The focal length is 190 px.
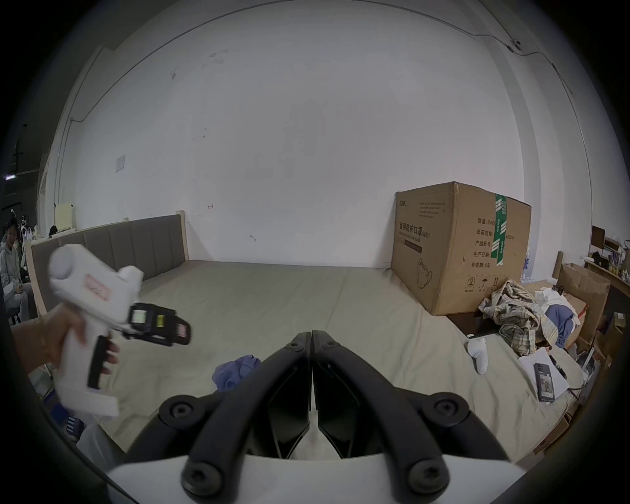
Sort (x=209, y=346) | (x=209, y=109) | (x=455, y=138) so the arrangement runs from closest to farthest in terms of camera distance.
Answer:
(x=209, y=346) < (x=455, y=138) < (x=209, y=109)

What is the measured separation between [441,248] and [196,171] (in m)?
1.569

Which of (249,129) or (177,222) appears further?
(177,222)

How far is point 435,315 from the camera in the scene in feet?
1.962

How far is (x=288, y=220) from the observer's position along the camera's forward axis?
1.166m

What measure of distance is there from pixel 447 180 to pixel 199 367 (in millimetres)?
1562

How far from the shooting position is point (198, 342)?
43.2 centimetres

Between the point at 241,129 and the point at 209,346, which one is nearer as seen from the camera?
the point at 209,346

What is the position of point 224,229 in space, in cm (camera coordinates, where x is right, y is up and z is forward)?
(-64.0, 16.0, 121.0)

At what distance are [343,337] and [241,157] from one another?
3.940 ft

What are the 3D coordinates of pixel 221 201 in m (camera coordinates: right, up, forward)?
(-0.653, 0.355, 1.165)

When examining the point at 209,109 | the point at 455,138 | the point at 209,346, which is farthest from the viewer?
the point at 209,109

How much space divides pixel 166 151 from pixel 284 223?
4.087 ft

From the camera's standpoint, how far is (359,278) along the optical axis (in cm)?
98.4

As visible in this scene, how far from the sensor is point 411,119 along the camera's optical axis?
36.34 inches

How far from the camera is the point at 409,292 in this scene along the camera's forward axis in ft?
2.650

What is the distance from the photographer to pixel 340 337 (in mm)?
508

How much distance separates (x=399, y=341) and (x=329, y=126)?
1186 millimetres

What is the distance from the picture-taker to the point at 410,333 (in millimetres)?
508

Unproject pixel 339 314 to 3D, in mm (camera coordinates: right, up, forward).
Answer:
(86, -219, 638)

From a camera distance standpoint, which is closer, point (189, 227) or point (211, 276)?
point (211, 276)

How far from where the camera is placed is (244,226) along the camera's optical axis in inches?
47.05

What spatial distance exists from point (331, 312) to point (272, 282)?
38.2 centimetres
